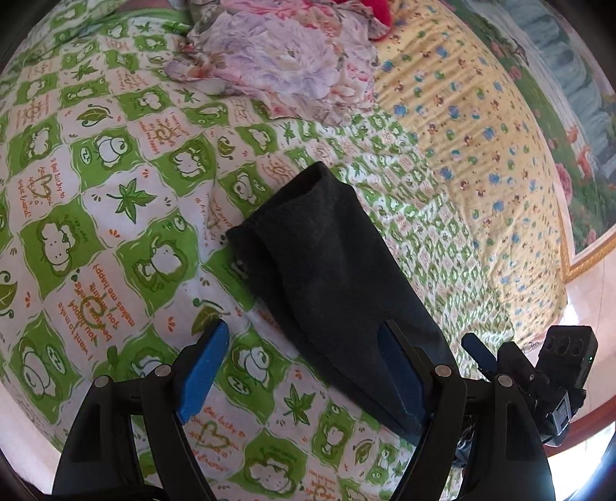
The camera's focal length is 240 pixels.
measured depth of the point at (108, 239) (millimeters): 89
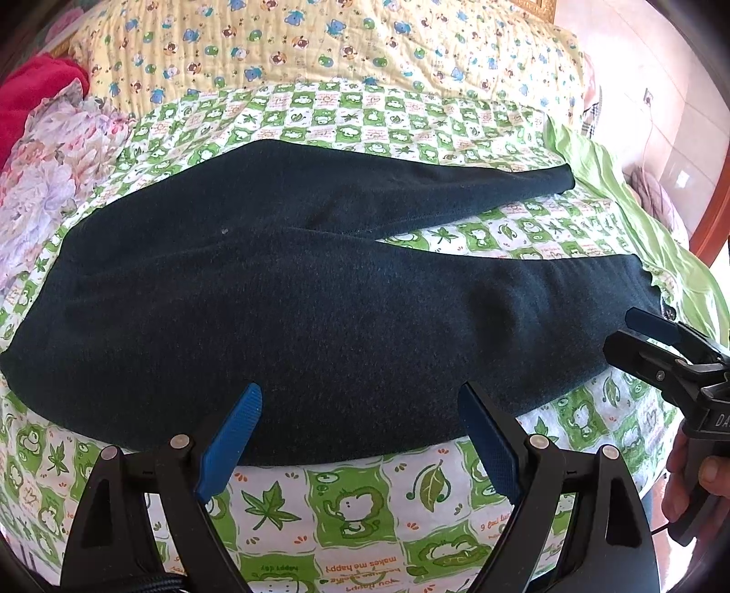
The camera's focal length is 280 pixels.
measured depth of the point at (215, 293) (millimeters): 160
